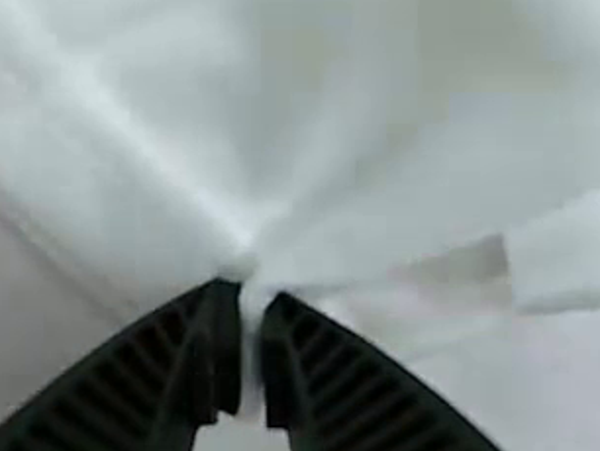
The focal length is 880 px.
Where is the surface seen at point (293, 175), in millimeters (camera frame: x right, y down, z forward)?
(-1, -7, 123)

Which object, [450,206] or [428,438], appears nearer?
[428,438]

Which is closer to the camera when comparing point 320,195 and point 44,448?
point 44,448

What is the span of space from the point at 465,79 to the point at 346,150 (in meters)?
0.019

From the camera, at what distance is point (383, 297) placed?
130 mm

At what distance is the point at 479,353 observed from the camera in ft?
0.434

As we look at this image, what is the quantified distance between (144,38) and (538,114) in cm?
5.3

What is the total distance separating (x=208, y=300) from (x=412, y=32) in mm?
46

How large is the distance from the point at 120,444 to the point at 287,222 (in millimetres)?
42

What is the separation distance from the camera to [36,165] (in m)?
0.120

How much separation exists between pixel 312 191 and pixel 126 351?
0.110 feet

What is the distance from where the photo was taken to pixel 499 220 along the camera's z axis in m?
0.125

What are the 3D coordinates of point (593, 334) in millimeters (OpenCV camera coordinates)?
(43, 16, 131)

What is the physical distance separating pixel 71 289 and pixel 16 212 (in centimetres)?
1.4

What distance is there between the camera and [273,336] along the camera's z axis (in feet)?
0.389

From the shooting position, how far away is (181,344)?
0.114 meters

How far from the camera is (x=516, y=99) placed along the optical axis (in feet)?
0.387

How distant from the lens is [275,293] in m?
0.128

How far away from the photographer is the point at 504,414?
5.37 inches

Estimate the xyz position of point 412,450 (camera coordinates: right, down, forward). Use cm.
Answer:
(1.2, 2.4, 9.6)
